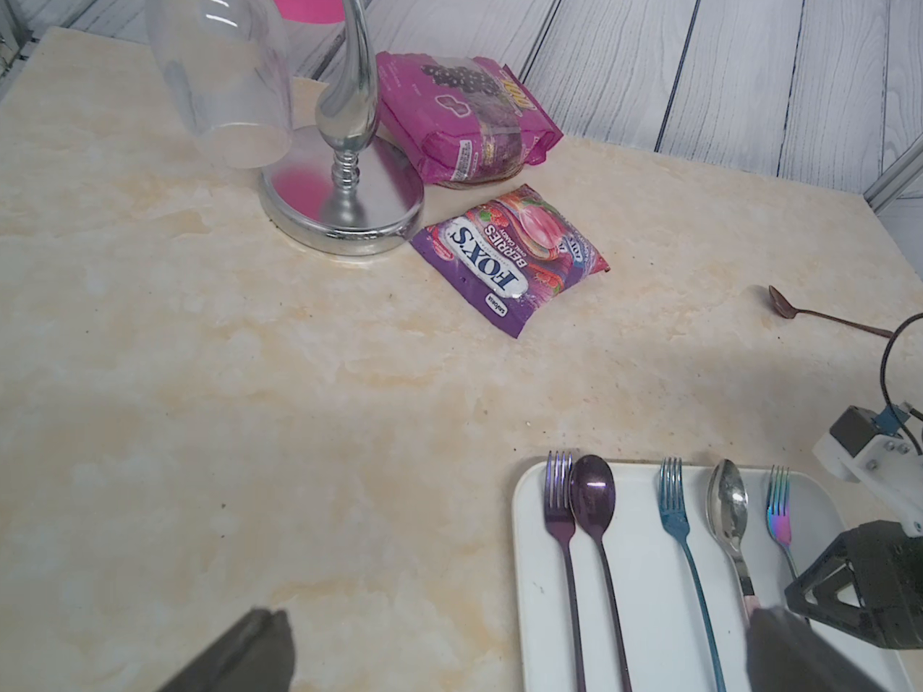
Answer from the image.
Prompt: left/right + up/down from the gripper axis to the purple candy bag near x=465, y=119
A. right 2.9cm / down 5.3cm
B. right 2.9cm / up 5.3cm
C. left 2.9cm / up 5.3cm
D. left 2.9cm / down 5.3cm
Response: C.

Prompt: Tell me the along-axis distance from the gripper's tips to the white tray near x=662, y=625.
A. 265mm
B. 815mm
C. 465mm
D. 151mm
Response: D.

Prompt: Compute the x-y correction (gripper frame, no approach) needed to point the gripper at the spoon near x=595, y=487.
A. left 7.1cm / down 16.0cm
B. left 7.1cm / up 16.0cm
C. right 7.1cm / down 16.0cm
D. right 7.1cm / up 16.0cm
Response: C.

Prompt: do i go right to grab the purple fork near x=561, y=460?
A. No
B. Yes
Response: B.

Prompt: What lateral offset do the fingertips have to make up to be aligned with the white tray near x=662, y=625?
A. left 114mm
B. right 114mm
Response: B.

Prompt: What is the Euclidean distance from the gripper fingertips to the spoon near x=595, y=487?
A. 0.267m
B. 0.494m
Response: A.

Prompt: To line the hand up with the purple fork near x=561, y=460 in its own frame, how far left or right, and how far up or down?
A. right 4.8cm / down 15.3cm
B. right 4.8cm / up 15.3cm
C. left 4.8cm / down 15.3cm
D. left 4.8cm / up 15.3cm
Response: A.

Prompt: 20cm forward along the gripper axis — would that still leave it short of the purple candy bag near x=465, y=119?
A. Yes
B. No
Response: A.

